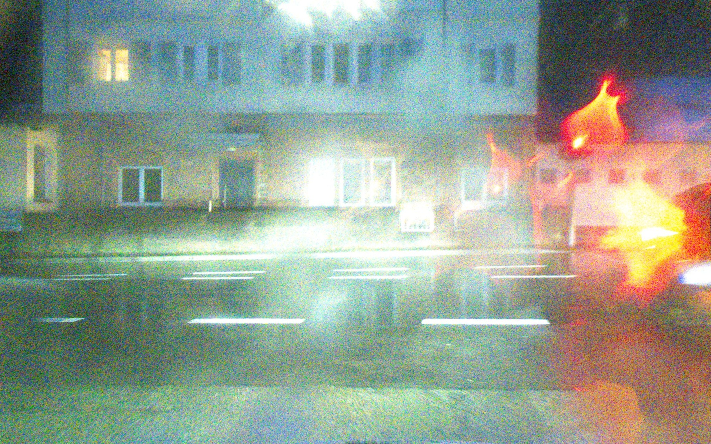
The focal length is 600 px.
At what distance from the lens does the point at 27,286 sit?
667 inches

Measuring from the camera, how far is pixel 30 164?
18.3 meters

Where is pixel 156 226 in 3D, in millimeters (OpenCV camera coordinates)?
(-5772, 206, 16877)

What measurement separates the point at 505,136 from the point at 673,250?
13.6m

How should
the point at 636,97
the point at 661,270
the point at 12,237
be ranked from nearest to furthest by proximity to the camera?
the point at 661,270 → the point at 12,237 → the point at 636,97

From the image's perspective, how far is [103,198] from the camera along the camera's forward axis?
19738 mm

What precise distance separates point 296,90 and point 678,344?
49.9 feet

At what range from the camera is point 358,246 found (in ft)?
54.2

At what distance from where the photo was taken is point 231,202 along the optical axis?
19.9 m

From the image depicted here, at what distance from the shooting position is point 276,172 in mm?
19513

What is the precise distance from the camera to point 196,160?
1976 centimetres

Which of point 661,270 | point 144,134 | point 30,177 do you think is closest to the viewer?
point 661,270

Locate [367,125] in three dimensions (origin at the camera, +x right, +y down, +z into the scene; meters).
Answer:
(0.19, -2.89, 19.41)

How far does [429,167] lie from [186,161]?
8013mm

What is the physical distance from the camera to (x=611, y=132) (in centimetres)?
2621

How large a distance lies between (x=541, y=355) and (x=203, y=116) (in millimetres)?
16190

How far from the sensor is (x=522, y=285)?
64.1ft

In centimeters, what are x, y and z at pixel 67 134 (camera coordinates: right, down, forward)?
(-980, -266, 1996)

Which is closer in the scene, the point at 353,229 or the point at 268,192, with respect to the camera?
the point at 353,229

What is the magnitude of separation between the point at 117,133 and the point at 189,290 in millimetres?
5502

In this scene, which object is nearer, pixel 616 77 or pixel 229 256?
pixel 229 256

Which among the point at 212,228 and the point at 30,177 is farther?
the point at 30,177

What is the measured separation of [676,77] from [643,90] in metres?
2.34
